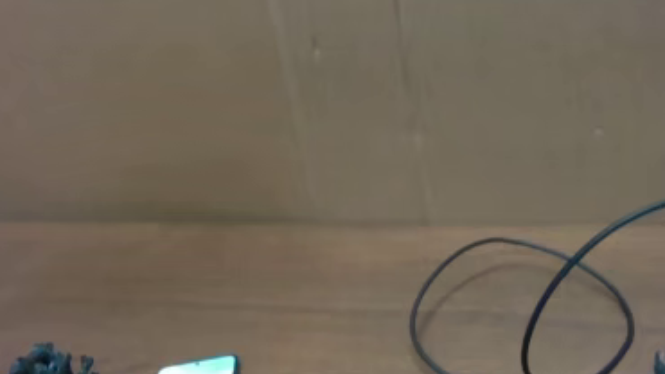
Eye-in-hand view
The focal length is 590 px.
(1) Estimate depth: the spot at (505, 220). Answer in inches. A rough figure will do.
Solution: 26 in.
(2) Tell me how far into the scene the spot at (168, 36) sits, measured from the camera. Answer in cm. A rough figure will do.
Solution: 71 cm.
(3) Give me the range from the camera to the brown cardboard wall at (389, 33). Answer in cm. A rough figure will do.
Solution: 61 cm.
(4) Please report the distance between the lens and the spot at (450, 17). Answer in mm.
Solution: 575 mm.
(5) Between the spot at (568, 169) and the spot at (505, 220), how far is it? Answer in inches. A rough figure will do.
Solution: 4 in.
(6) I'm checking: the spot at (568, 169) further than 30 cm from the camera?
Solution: Yes.
